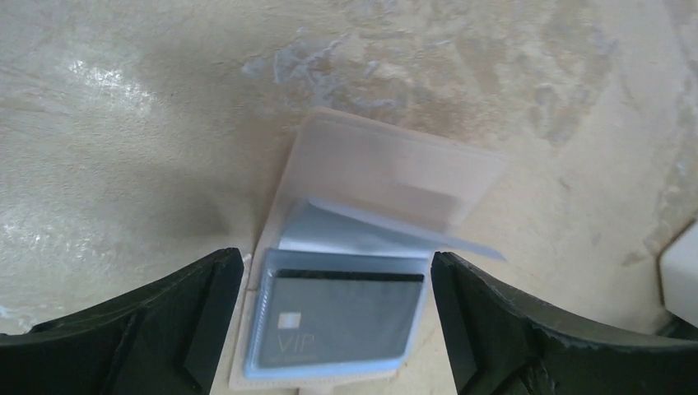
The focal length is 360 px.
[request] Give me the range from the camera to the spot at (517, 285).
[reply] 26.0 centimetres
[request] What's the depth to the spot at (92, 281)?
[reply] 14.8 centimetres
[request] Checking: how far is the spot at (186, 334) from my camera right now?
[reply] 10.0 centimetres
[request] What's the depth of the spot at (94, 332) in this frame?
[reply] 6.6 centimetres
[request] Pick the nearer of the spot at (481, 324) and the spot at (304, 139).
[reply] the spot at (481, 324)
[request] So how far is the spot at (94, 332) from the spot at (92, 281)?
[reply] 10.4 centimetres
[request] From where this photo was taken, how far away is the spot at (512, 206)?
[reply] 23.6 centimetres
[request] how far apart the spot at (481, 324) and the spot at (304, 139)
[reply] 11.2 centimetres
